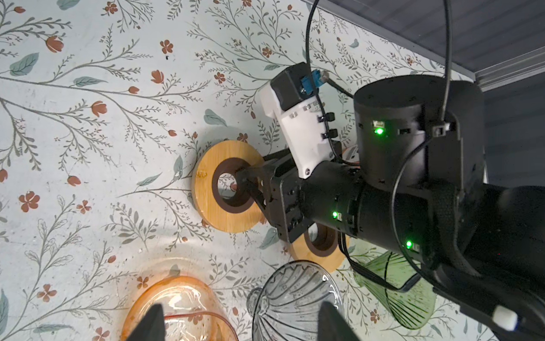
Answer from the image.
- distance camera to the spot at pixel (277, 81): 10.2 inches
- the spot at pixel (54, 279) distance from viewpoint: 9.9 inches
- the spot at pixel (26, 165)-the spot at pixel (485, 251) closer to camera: the spot at pixel (485, 251)
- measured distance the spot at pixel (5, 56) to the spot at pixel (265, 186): 11.0 inches
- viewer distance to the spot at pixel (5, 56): 9.7 inches
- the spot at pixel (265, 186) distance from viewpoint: 11.5 inches
